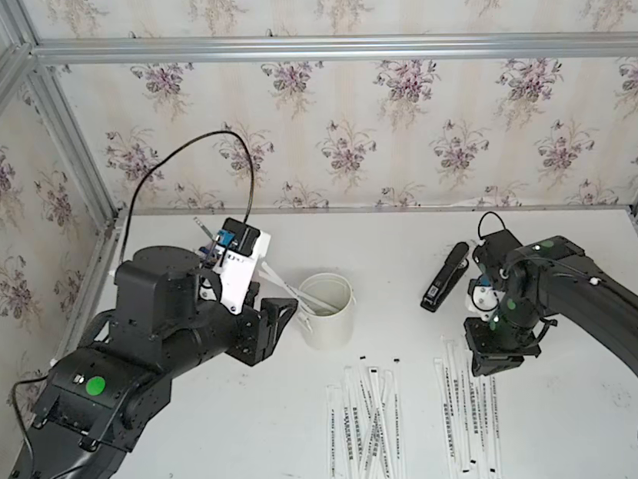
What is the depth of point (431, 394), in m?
0.96
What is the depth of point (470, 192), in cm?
125.2
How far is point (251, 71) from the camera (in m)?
1.03
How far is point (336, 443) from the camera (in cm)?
89.8
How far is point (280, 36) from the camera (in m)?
0.98
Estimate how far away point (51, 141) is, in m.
1.07
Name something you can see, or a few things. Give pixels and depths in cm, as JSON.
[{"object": "twelfth wrapped straw", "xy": [346, 369], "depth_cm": 98.6}, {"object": "eleventh wrapped straw", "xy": [397, 387], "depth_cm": 95.7}, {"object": "black stapler", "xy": [451, 272], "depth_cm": 108.7}]
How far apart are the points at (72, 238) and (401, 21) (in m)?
0.77
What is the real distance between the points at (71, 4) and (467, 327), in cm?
82.0
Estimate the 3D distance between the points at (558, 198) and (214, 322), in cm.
95.1
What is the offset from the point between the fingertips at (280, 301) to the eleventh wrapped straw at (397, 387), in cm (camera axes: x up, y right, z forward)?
-16.5, 16.0, 27.6
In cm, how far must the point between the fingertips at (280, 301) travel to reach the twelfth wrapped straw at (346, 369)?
34.4
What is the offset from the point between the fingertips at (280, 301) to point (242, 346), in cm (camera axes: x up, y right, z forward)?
-4.2, -2.9, -8.8
